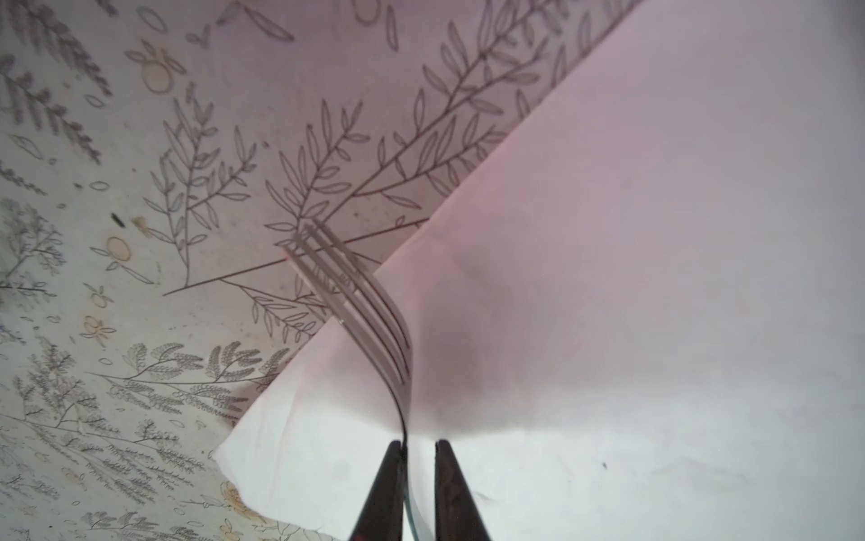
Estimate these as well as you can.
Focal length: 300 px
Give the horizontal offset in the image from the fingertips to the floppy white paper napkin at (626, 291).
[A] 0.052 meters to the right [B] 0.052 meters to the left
A
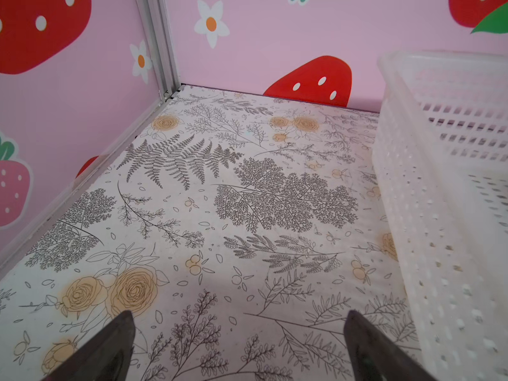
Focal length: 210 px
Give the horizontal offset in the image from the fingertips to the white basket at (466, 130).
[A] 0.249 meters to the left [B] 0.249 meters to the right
B
